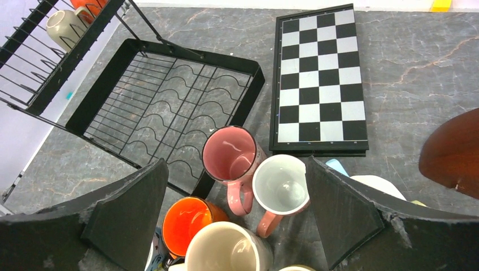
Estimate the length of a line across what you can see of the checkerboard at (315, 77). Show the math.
Physical span ≈ 15.5 cm
Edge pixels: (274, 76), (361, 80)
Span in the image = sqrt((361 - 274)^2 + (80 - 76)^2) = 87 px
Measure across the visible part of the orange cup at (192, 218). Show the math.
Physical span ≈ 9.3 cm
Edge pixels: (164, 242), (211, 203)
Span in the image = sqrt((211 - 164)^2 + (242 - 203)^2) = 61 px
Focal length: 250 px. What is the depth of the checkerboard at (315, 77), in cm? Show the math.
Depth = focal length * physical span / span in the image = 250 * 15.5 / 87 = 44.5 cm
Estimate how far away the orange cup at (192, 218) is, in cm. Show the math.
Depth = focal length * physical span / span in the image = 250 * 9.3 / 61 = 38.1 cm
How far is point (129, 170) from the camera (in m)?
0.554
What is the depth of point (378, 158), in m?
0.400
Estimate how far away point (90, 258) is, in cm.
7.2
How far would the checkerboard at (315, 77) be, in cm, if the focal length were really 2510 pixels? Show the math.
Depth = focal length * physical span / span in the image = 2510 * 15.5 / 87 = 447.2 cm
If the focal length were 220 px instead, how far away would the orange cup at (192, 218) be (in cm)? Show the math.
Depth = focal length * physical span / span in the image = 220 * 9.3 / 61 = 33.5 cm
